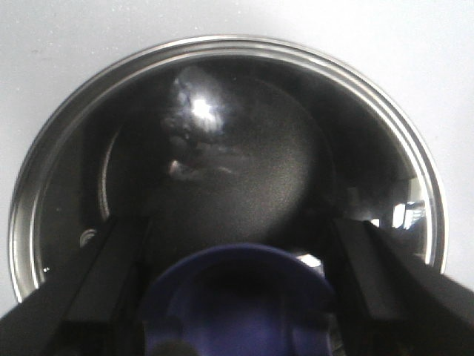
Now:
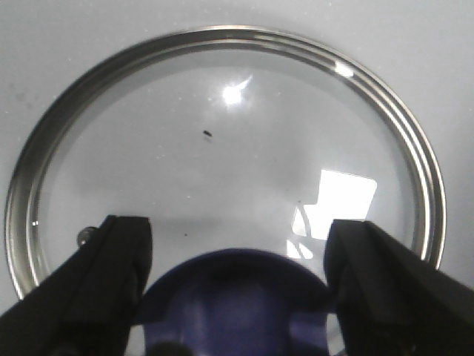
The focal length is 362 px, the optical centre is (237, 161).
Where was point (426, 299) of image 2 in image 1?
on the gripper
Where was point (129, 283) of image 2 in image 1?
on the gripper
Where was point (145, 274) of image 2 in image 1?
on the gripper
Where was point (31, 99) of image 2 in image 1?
out of view
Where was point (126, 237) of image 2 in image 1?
on the gripper
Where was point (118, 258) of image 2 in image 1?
on the gripper
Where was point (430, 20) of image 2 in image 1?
out of view
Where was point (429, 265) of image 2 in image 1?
on the gripper
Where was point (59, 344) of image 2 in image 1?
on the gripper
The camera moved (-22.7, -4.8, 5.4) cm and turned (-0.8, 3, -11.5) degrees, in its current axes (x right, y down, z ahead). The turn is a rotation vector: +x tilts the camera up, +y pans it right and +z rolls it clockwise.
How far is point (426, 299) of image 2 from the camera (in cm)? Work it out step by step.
Match in image 1: it moves with the camera, so can't triangulate
Depth ≈ 7.4 cm
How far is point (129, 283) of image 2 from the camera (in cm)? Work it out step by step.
Match in image 1: it moves with the camera, so can't triangulate
Depth ≈ 8.5 cm
